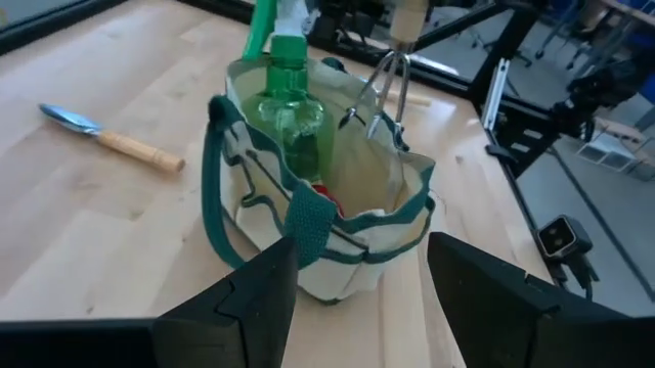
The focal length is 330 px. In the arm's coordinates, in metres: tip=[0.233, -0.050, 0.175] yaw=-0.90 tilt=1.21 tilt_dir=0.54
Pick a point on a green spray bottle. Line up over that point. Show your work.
Green spray bottle: at (285, 111)
Spot straight below the gripper: below the picture
Error right in the picture: about -0.030 m
Error up in the picture: about 0.167 m
Picture right, in the arm's axes = (cos(yaw), sin(yaw)) = (cos(-0.90), sin(-0.90)) = (0.622, -0.783)
Picture up, in the arm's axes = (-sin(yaw), cos(yaw)) = (0.783, 0.622)
Move = error right * picture right + error up * picture up = -0.030 * (0.622, -0.783) + 0.167 * (0.783, 0.622) = (0.112, 0.127) m
New position = tip + move = (0.233, -0.050) + (0.112, 0.127) = (0.345, 0.077) m
Length of the move = sqrt(0.112^2 + 0.127^2) = 0.169 m
Lined up to begin with (within 0.02 m)? 0.169 >= 0.02, so no
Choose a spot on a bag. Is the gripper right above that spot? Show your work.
Bag: at (376, 180)
Spot straight below the gripper: below the picture
Error right in the picture: about 0.062 m
Error up in the picture: about 0.155 m
Picture right, in the arm's axes = (cos(yaw), sin(yaw)) = (cos(-0.90), sin(-0.90)) = (0.622, -0.783)
Picture up, in the arm's axes = (-sin(yaw), cos(yaw)) = (0.783, 0.622)
Move = error right * picture right + error up * picture up = 0.062 * (0.622, -0.783) + 0.155 * (0.783, 0.622) = (0.160, 0.048) m
New position = tip + move = (0.233, -0.050) + (0.160, 0.048) = (0.393, -0.002) m
Length of the move = sqrt(0.160^2 + 0.048^2) = 0.167 m
Lined up (within 0.02 m)? 0.167 >= 0.02, so no
